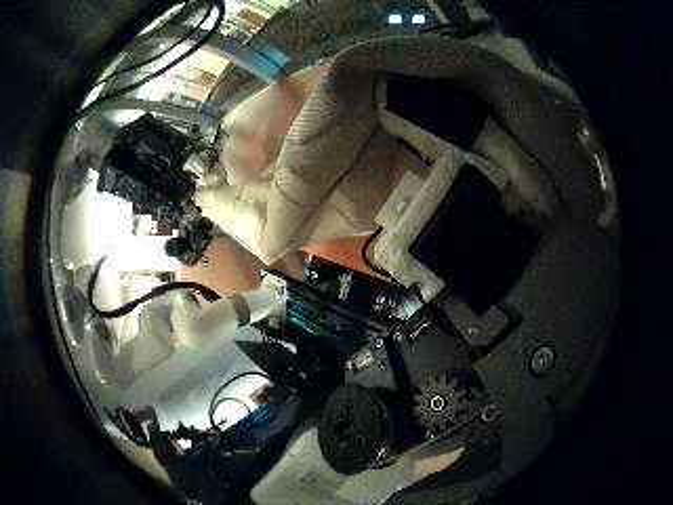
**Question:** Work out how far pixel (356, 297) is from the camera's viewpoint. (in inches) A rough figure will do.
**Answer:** 31in

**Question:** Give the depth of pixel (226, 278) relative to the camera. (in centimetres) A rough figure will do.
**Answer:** 181cm

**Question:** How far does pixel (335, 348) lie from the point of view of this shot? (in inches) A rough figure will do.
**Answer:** 16in

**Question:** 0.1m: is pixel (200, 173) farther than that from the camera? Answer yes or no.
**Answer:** yes

